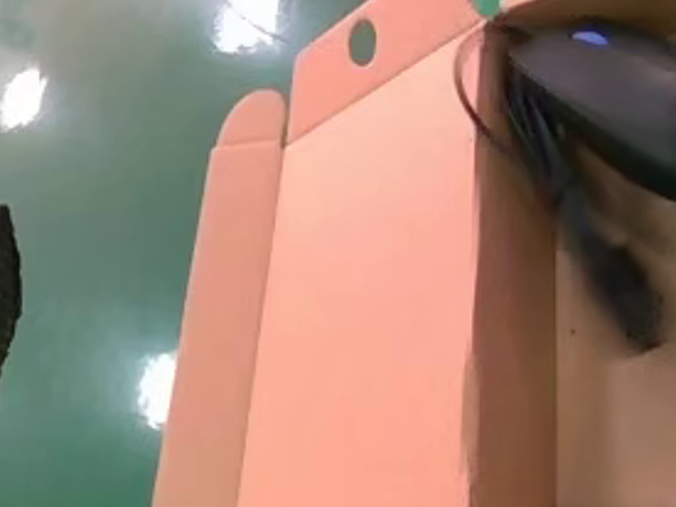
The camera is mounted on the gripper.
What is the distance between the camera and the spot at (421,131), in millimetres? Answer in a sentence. Measured from the camera, the spot at (421,131) is 487 mm away.
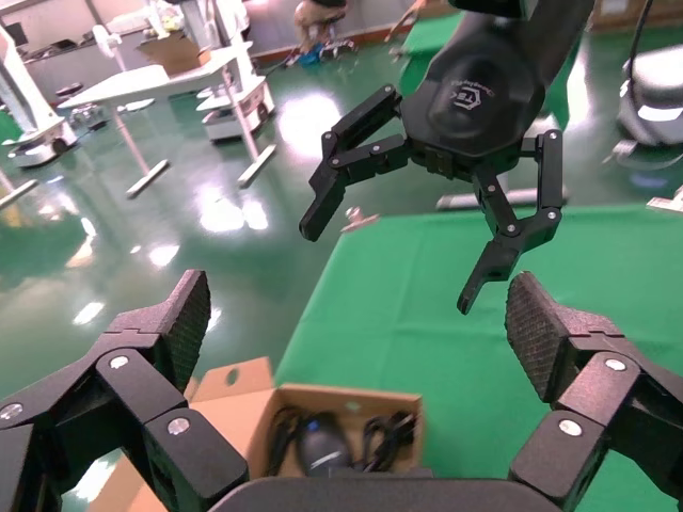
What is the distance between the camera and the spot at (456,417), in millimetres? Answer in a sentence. Measured from the camera, the spot at (456,417) is 532 mm away.
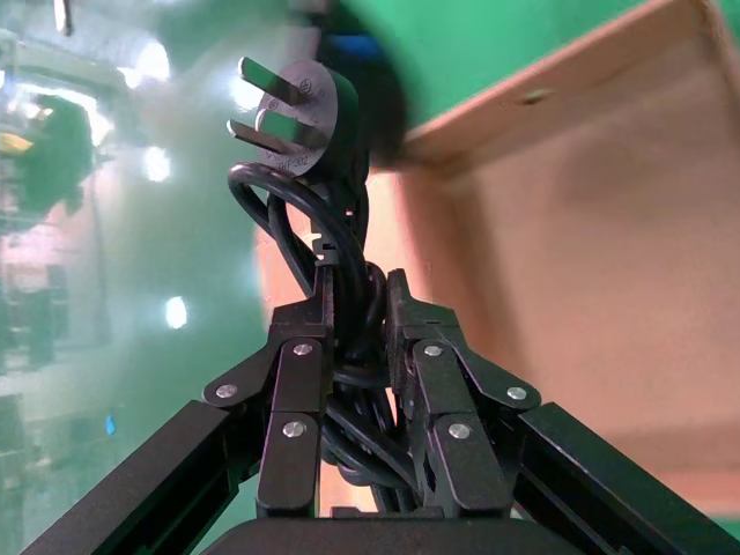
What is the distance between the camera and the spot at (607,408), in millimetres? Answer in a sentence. Measured from the camera, the spot at (607,408) is 291 mm away.
